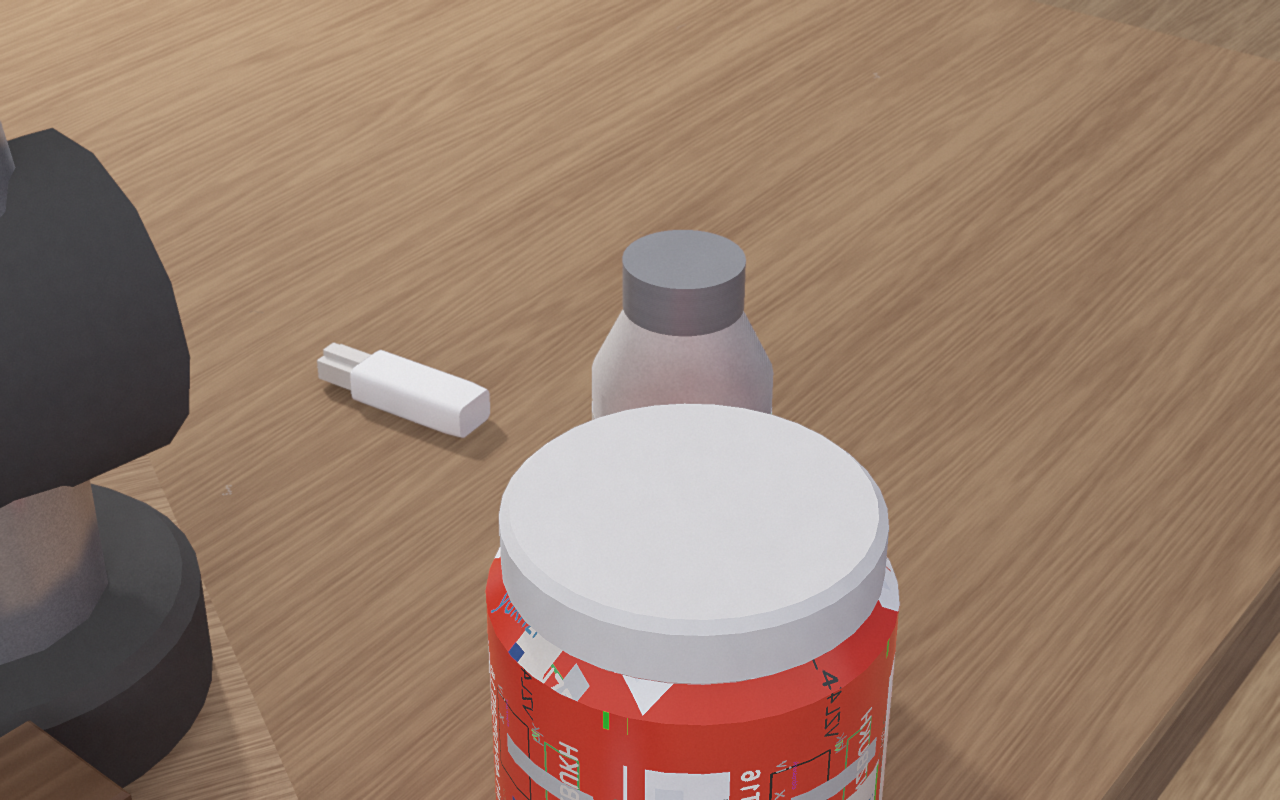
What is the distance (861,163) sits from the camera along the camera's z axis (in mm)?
770

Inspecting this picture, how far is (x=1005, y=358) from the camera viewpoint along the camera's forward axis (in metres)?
0.651

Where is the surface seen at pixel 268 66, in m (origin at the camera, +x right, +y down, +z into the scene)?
(-0.156, -0.140, 0.847)

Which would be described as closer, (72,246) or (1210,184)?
(72,246)

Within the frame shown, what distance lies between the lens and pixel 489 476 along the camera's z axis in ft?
1.950

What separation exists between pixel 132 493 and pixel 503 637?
0.776 ft

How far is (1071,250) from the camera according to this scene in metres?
0.712

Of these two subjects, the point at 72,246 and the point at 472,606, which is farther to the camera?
the point at 472,606

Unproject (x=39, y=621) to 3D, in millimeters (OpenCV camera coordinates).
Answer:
(-139, 51, 468)

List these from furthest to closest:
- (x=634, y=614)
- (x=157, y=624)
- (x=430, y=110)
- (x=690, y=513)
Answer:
(x=430, y=110) > (x=157, y=624) > (x=690, y=513) > (x=634, y=614)

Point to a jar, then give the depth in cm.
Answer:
[691,614], 35.9 cm

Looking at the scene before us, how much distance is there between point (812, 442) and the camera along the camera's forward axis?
405mm

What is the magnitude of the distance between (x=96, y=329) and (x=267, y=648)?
0.122 meters

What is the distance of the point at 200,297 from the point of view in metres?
0.683

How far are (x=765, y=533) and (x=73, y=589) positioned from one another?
0.184 m

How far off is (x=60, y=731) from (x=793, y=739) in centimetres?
18.2

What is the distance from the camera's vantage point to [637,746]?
36.9 centimetres

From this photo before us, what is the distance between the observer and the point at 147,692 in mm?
474
